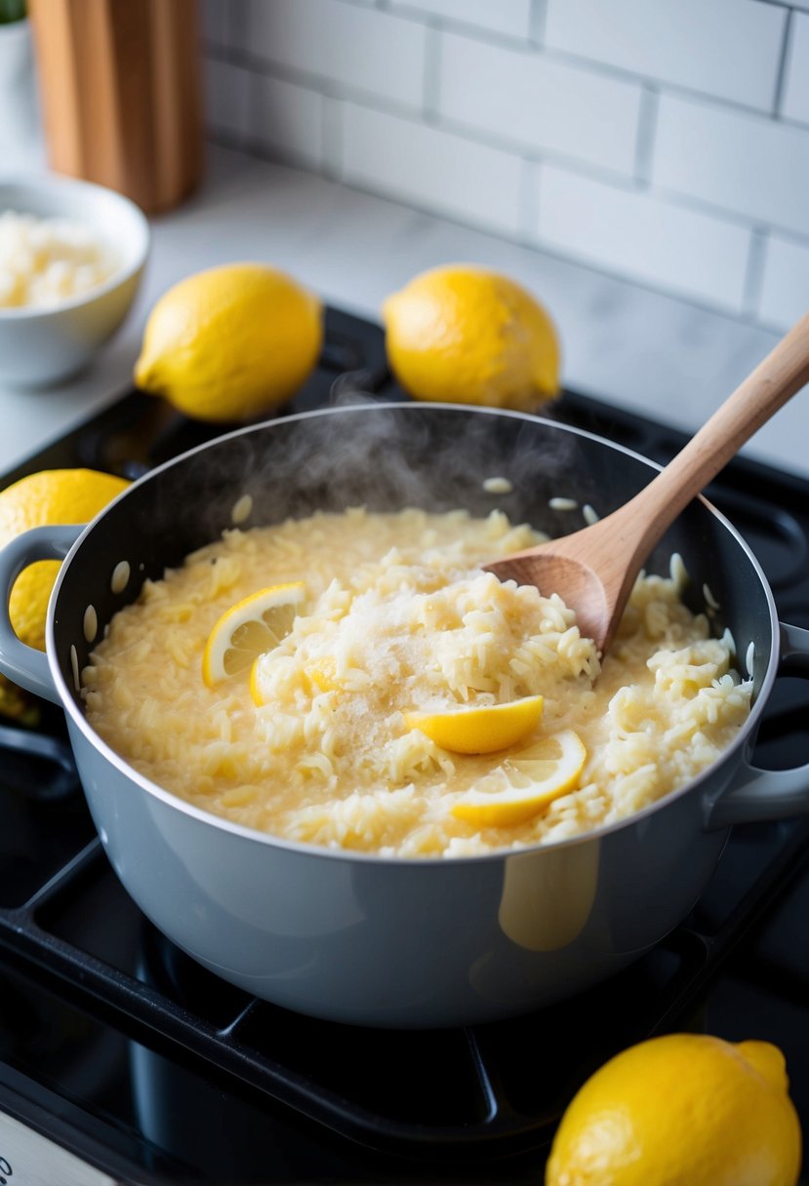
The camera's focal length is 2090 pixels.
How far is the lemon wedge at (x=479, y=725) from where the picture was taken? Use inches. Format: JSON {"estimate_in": 29.5}
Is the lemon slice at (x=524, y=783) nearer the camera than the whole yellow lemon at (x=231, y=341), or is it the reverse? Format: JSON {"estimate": "lemon slice"}
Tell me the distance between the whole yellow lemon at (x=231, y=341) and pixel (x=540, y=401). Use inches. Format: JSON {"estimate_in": 5.8}
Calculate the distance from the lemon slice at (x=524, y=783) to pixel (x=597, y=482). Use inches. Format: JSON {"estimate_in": 7.6}
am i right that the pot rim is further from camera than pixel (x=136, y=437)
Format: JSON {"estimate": false}
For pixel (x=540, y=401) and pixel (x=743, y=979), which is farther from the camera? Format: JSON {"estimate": "pixel (x=540, y=401)"}
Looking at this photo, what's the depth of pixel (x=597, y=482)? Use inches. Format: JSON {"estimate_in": 35.0}
